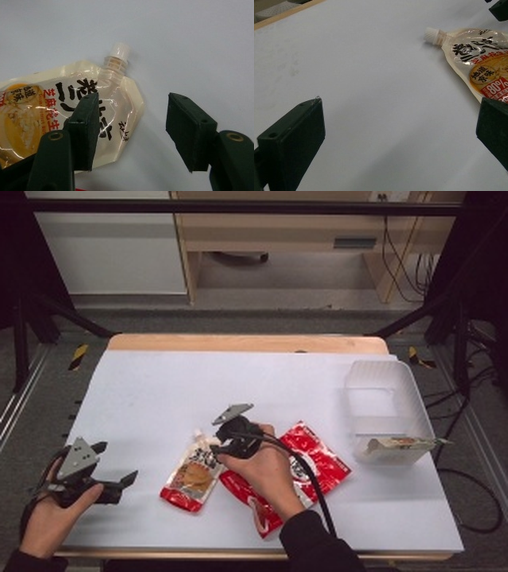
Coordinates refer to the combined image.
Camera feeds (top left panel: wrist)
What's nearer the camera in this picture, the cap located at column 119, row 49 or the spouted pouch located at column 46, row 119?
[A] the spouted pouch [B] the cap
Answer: A
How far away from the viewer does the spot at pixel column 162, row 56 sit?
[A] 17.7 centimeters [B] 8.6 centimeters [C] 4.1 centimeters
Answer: A
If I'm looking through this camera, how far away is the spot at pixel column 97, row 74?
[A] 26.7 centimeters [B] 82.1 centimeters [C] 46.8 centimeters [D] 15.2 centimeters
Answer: D
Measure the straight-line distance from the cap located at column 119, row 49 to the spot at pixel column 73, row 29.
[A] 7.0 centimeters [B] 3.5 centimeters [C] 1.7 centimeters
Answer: A
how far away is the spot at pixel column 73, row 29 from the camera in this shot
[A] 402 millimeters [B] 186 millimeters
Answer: B
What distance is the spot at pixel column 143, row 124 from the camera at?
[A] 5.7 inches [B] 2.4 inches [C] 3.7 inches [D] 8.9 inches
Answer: A
